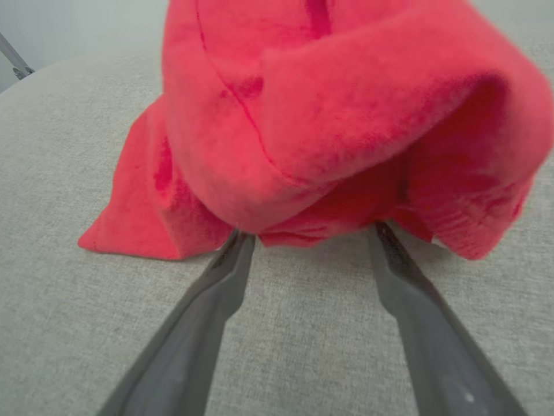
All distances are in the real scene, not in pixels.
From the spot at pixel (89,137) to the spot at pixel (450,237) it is 293 millimetres.
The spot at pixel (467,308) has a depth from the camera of 110 millimetres.
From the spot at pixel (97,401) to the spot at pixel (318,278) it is 116 millimetres.
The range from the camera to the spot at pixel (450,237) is 81 millimetres.
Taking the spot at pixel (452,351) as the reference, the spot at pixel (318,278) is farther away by 75 millimetres.
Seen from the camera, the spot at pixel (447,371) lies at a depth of 56 millimetres.
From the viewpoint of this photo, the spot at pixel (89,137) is 263 millimetres away.
